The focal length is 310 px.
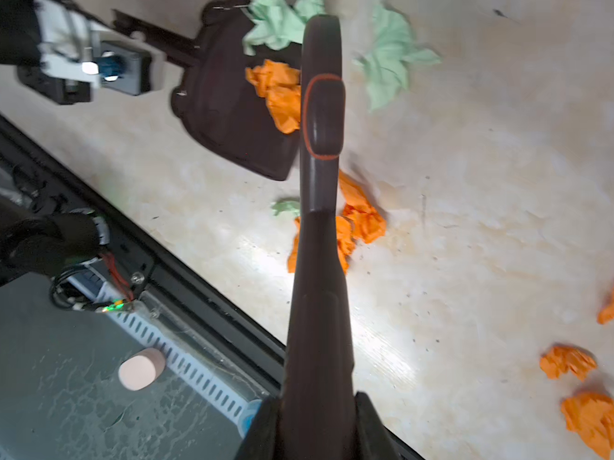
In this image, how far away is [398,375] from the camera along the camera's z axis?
36.5cm

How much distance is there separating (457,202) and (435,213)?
0.97 inches

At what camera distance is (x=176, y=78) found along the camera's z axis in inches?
15.10

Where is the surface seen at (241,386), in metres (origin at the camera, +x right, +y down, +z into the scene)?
(-0.085, 0.193, 0.410)

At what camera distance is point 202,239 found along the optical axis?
40.2cm

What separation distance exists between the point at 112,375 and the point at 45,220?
239 millimetres

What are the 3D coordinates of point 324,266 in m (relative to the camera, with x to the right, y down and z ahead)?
(0.006, 0.012, 0.113)

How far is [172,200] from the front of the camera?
405 millimetres

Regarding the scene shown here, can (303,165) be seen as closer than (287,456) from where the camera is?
No

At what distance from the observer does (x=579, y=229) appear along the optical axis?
305mm

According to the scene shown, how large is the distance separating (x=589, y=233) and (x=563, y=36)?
17.9 cm

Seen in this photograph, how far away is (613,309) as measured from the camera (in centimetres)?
29.5

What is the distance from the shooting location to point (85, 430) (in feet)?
1.582

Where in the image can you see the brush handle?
[319,305]

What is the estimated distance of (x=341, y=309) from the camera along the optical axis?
10.1 centimetres

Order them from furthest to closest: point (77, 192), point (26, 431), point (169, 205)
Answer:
point (26, 431) → point (77, 192) → point (169, 205)

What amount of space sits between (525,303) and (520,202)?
0.102m

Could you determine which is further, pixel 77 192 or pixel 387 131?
pixel 77 192
